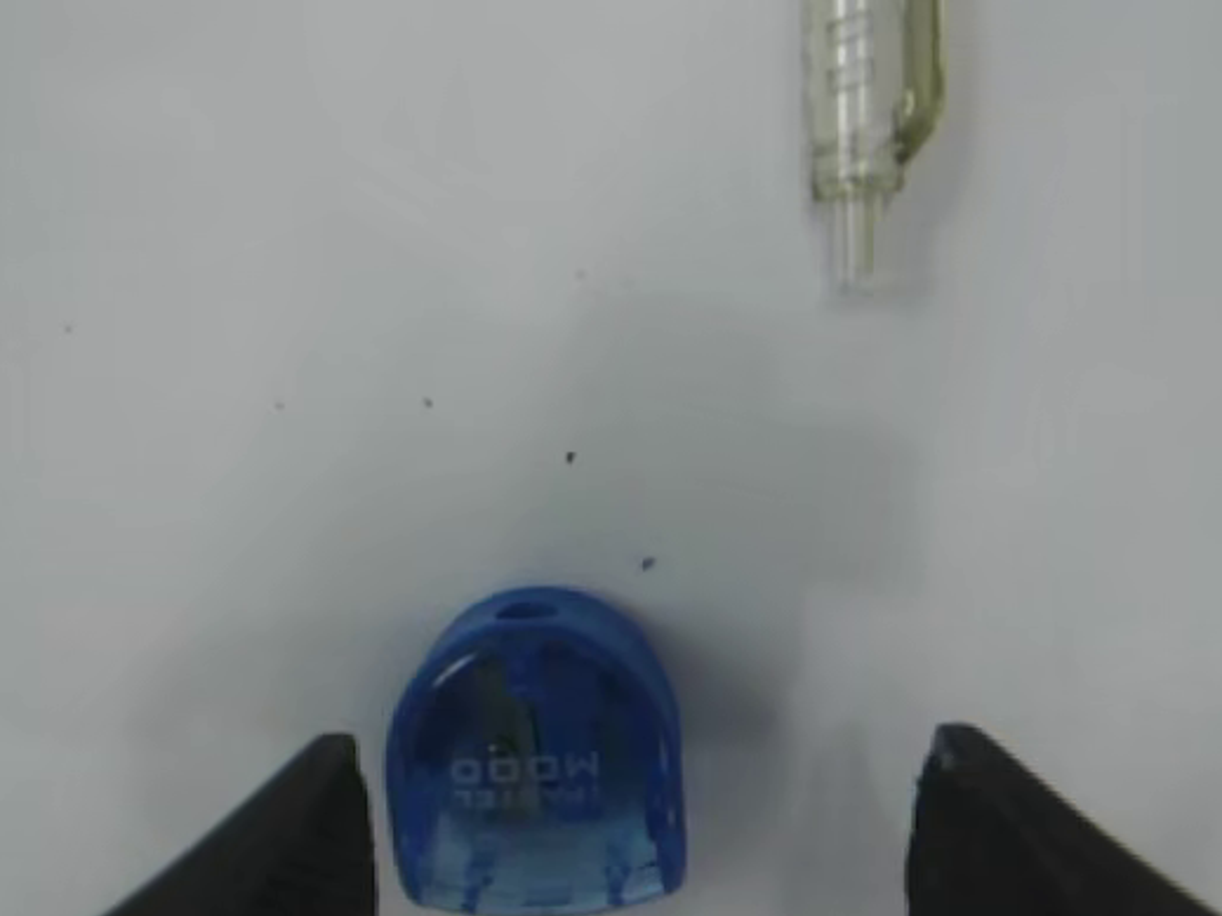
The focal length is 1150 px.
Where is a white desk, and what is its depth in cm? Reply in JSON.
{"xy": [175, 354], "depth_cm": 14.9}
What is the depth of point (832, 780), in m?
0.158
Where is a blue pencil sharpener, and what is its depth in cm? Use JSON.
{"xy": [542, 764], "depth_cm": 13.8}
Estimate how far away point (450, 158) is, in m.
0.143
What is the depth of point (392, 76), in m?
0.142
